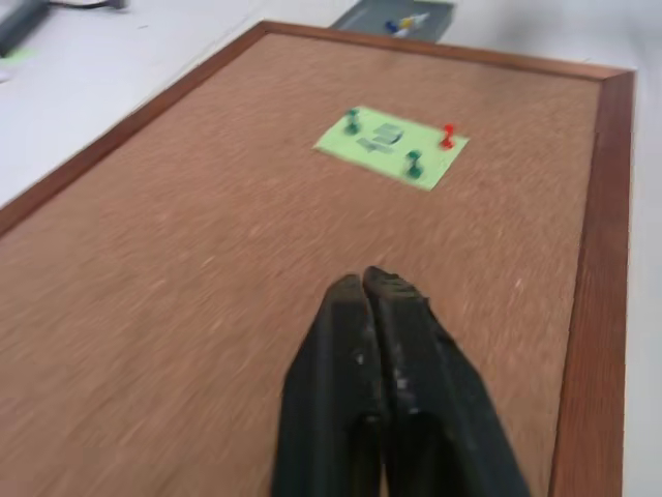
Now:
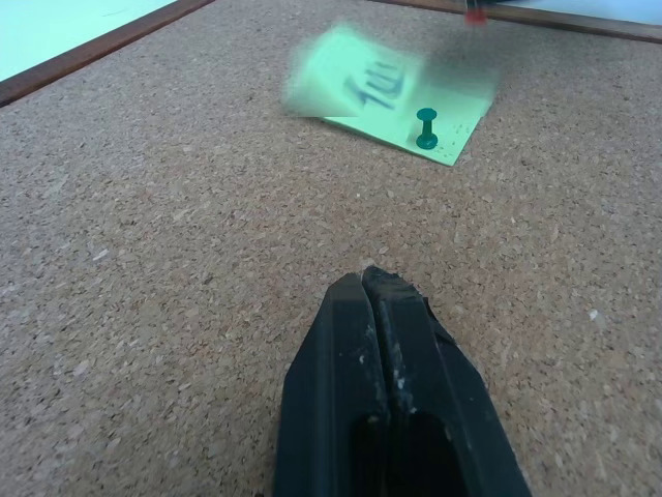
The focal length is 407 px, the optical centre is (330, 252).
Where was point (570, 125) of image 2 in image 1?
[516, 153]
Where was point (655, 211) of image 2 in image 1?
[565, 215]
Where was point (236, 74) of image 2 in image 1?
[272, 120]
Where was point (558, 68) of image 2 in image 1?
[512, 106]
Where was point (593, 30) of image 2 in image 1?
[541, 70]
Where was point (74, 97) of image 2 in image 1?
[157, 145]
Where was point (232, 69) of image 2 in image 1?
[269, 117]
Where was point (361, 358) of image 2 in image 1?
on the gripper
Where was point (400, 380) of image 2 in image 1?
on the gripper
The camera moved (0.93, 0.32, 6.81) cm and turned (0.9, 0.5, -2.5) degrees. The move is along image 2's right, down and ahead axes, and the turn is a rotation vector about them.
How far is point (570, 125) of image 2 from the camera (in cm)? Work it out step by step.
Same point in image 1: (516, 153)
Lens distortion: small
With the camera's turn undone = (516, 153) rotated by (-0.9, -0.5, 2.5) degrees = (515, 168)
Disparity in x = 515 - 570 = -55 px
Pixels from centre = 515 - 330 = 185 px
Depth = (focal length × move right - pixels from centre × move ahead) / disparity = (407 × 0.93 - 185 × 6.81) / (-55) = (378.51 - 1259.85) / (-55) = -881.34 / (-55) = 16.0 cm
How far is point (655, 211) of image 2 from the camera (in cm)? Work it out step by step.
Same point in image 1: (565, 215)
Lens distortion: too large to triangulate
Estimated depth ≈ 12.5 cm
